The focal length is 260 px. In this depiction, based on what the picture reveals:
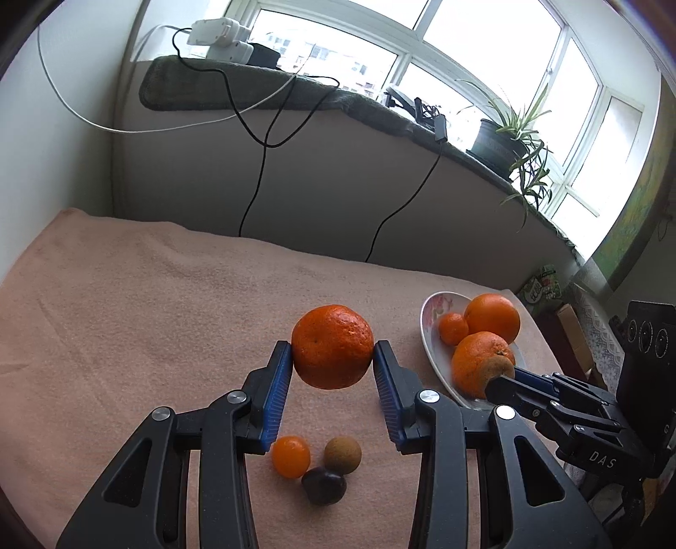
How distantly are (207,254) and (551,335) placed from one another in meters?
1.01

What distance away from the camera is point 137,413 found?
11.7 cm

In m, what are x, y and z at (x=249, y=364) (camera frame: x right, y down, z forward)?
(-0.063, 0.063, 0.182)

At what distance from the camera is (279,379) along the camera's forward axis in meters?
0.09

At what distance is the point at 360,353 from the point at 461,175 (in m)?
0.46

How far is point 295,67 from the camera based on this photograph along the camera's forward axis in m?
0.82

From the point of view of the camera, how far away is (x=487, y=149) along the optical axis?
0.48 metres

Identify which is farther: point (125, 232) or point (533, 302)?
point (533, 302)

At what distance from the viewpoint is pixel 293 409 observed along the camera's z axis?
0.553 feet

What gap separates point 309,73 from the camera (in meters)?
0.86

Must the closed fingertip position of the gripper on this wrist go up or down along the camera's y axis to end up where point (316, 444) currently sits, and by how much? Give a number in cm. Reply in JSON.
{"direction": "down", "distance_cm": 7.9}

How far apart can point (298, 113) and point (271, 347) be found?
311 mm

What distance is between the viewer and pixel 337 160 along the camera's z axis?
372 millimetres

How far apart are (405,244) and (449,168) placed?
180mm

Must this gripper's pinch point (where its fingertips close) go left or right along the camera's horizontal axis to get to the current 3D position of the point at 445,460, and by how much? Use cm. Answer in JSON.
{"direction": "right", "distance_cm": 2.9}

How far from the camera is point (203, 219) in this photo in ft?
1.28

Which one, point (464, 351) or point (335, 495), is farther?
point (464, 351)

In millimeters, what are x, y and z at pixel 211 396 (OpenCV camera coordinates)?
(-83, 80, 152)

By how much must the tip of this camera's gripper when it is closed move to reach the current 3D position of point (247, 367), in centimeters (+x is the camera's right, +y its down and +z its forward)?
(-6.3, 3.0, 4.8)

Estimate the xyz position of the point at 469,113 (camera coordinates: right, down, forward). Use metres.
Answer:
(0.707, -0.864, 1.003)

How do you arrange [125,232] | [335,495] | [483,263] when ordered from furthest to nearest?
1. [483,263]
2. [125,232]
3. [335,495]

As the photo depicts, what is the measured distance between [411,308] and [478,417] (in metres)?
0.25

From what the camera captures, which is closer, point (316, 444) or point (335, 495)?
point (335, 495)

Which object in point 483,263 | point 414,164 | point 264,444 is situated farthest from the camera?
point 483,263

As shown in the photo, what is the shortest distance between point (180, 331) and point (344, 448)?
14.7 centimetres

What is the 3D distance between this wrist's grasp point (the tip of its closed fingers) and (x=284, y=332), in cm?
9.6

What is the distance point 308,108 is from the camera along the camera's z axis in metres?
0.31
